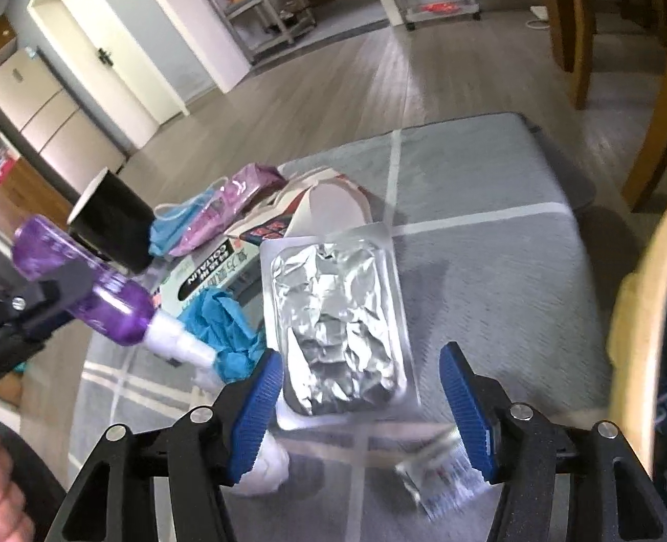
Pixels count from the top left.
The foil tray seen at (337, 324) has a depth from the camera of 6 inches.
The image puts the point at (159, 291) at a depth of 10 inches.
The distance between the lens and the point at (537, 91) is 21 inches.
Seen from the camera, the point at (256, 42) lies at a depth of 75 inches.
